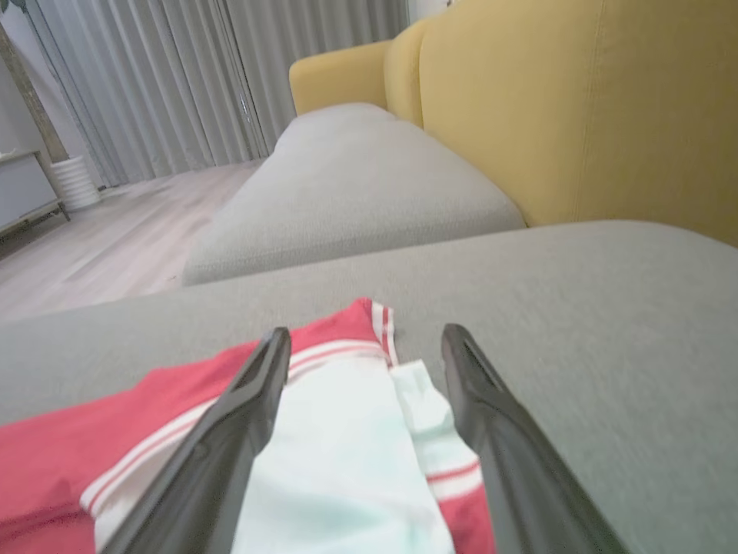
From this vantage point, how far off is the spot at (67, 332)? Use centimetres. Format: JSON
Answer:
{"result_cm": 35}
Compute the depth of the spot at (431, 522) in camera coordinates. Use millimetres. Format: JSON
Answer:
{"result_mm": 134}
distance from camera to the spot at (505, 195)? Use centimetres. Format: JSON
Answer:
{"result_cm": 63}
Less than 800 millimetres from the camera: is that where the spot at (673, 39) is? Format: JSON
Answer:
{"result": true}
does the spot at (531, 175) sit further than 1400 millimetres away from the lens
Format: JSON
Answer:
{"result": false}
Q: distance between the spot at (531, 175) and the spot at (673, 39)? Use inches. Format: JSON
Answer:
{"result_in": 9}
